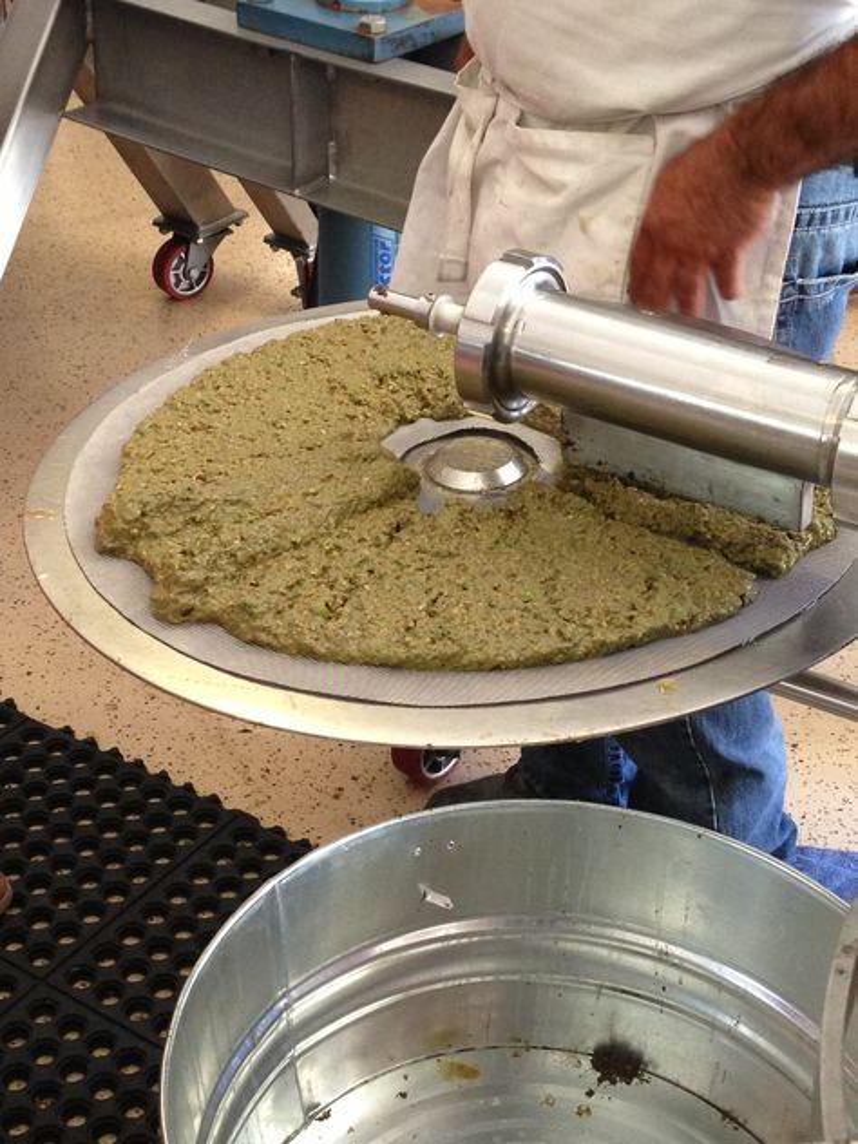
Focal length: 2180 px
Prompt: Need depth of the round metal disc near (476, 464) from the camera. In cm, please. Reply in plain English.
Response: The z-distance from the camera to the round metal disc near (476, 464) is 177.9 cm.

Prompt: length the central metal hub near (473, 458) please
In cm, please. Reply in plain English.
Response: At its longest, the central metal hub near (473, 458) measures roughly 14.6 cm.

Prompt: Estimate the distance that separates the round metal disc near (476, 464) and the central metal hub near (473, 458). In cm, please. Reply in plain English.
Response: Going straight from the round metal disc near (476, 464) to the central metal hub near (473, 458) covers 1.3 cm.

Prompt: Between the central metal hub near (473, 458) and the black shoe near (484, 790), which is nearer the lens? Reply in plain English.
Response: In the depth comparison of the black shoe near (484, 790) and the central metal hub near (473, 458), the closer one is the central metal hub.

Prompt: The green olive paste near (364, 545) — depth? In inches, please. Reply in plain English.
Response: The camera sees the green olive paste near (364, 545) at a depth of 66.6 in.

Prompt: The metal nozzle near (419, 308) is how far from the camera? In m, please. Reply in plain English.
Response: The range from the camera to the metal nozzle near (419, 308) is 1.612 m.

